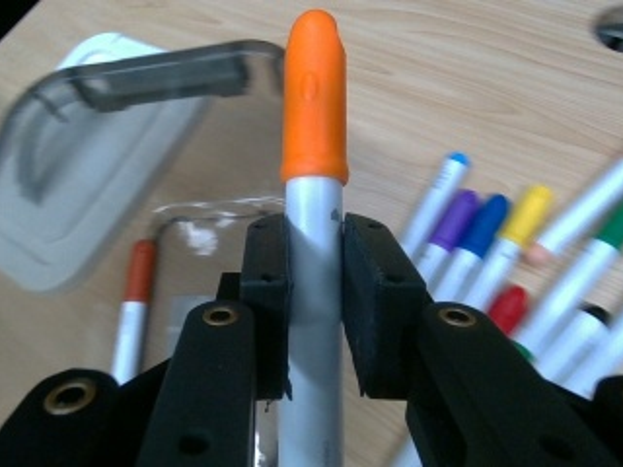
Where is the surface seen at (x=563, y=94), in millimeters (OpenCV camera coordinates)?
(181, -101, 322)

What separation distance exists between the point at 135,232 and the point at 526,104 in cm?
30.9

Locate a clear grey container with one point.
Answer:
(102, 154)

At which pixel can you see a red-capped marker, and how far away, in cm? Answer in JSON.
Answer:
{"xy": [135, 292], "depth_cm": 28.4}

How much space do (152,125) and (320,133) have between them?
0.984 feet

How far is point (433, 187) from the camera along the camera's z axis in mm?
291

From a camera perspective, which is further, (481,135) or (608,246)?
(481,135)

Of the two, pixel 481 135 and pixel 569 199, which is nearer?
pixel 569 199

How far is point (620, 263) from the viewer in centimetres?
27.1

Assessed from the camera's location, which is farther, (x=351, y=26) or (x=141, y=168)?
(x=351, y=26)

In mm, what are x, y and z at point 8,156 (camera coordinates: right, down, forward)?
(-160, -41, 208)

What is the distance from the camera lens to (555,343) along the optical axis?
24.5 cm

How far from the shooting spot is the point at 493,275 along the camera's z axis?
10.34 inches

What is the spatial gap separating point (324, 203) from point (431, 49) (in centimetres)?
30.6

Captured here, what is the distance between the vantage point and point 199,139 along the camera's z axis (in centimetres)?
34.9

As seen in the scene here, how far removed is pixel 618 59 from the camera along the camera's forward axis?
328 millimetres

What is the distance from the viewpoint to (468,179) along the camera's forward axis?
0.999ft

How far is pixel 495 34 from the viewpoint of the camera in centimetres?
35.2

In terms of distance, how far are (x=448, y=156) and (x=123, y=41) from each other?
0.324m

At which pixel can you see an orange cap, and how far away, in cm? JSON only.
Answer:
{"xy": [314, 96], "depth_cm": 10.1}
